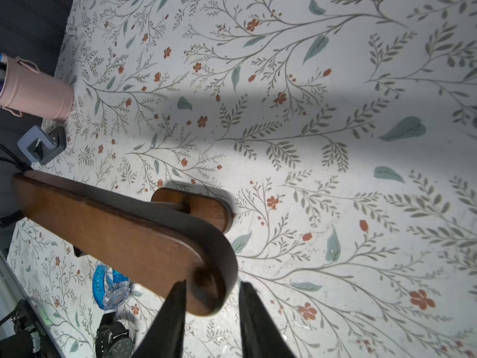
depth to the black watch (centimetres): 29
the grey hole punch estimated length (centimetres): 11
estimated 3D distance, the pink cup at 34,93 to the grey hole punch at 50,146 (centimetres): 10
